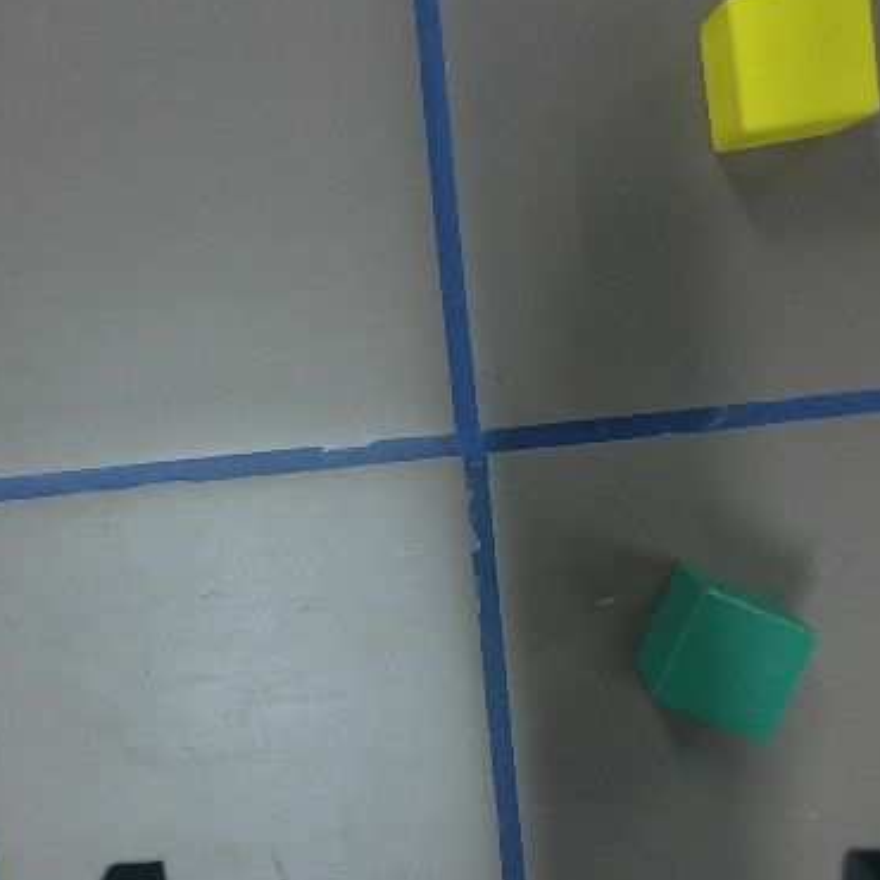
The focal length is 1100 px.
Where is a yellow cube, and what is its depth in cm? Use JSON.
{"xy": [788, 51], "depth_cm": 39.1}
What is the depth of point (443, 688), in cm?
48.1
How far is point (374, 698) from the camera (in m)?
0.48
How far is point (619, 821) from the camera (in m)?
0.49
